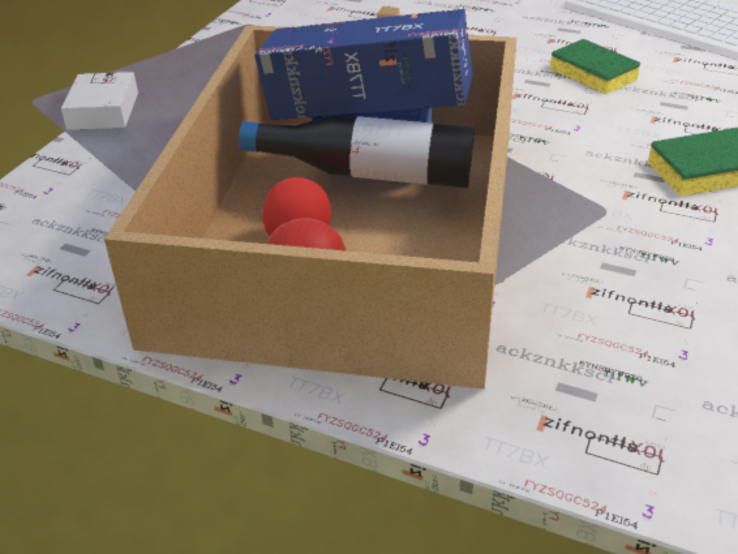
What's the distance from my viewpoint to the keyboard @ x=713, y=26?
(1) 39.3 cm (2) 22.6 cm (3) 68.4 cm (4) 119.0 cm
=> 4
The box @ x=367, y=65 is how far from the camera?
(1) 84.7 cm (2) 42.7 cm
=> 1
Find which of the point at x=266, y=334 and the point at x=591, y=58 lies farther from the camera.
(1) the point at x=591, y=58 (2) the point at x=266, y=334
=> 1
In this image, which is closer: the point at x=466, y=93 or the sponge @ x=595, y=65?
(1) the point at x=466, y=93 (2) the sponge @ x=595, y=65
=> 1
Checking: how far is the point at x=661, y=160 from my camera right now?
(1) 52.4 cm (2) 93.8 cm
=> 2
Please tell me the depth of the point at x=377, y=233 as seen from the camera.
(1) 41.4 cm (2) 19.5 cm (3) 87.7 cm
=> 3
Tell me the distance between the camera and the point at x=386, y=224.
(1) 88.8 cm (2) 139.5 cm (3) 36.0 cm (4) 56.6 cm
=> 1
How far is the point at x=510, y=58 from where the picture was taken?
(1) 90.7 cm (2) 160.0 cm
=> 1
